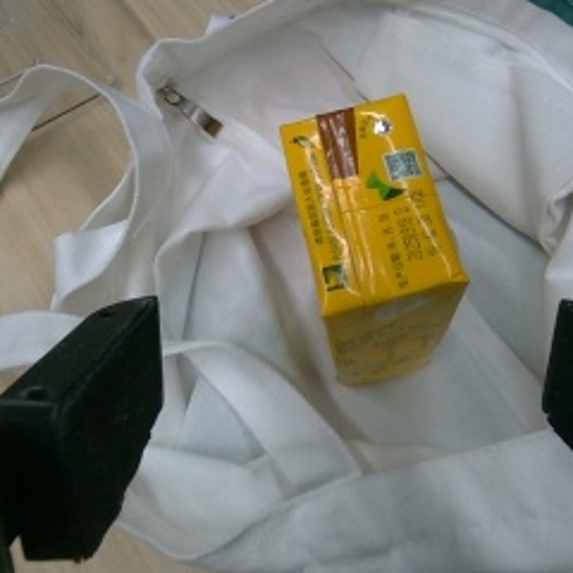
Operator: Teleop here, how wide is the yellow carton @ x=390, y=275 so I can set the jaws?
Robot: 0.037 metres
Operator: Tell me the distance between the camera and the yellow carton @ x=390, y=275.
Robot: 0.138 metres
